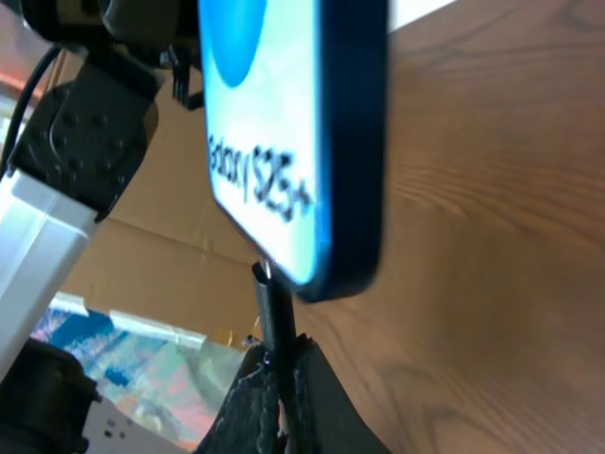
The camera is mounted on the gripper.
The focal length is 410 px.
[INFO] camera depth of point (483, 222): 0.48m.
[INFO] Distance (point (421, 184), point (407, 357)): 0.24m.
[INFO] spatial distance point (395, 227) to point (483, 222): 0.16m.
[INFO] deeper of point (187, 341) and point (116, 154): Point (187, 341).
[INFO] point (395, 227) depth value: 0.63m.
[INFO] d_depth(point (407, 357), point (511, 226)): 0.07m.
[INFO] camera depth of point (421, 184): 0.60m.
